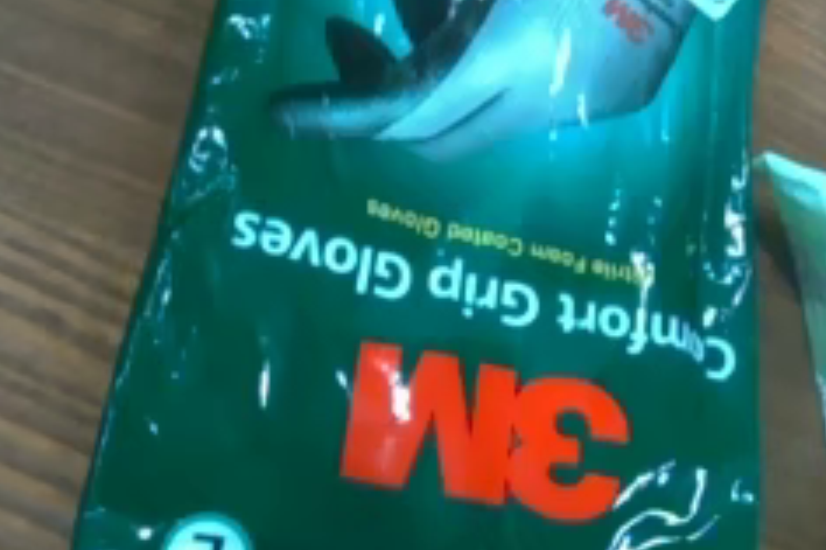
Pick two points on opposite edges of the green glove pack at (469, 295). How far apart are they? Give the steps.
Actual size: about 13.3 cm
Edge pixels: (140, 280), (755, 309)
Apparent size = sqrt((755 - 140)^2 + (309 - 280)^2) = 616 px
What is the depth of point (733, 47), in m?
0.277
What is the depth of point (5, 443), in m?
0.210
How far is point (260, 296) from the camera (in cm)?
22.1
